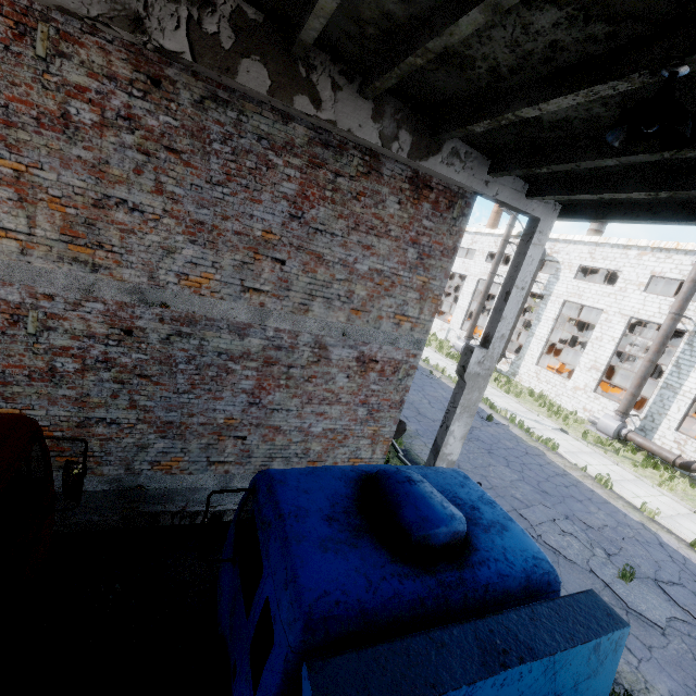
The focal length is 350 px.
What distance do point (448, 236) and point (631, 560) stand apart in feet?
34.7

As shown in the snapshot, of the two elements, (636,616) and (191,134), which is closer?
(191,134)

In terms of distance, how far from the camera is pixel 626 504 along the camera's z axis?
13.1 metres

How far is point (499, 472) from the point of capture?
12.7 meters

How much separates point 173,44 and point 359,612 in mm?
5911

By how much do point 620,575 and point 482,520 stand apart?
8.94 metres

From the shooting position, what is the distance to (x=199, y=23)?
3.97 meters

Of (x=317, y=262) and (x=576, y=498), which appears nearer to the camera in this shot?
(x=317, y=262)

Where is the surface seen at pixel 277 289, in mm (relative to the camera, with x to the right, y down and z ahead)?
(-1230, -1020, 6102)

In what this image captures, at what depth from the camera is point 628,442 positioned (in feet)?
66.6

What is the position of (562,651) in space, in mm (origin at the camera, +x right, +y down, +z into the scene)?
(1572, 2225, 2547)

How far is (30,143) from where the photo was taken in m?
4.36

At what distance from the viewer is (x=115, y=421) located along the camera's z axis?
5.89 meters

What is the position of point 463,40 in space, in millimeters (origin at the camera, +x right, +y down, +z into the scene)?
(1175, -3116, 3529)

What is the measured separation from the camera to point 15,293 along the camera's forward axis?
4.82 metres

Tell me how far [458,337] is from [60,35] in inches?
1310

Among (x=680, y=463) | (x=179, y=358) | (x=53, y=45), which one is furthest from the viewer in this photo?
(x=680, y=463)

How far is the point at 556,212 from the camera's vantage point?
6.75 m

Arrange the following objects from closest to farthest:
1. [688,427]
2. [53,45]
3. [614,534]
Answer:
1. [53,45]
2. [614,534]
3. [688,427]

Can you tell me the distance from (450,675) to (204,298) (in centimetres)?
545

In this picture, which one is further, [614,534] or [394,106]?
[614,534]

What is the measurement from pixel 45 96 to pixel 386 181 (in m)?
4.77

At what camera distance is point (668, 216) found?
523 cm
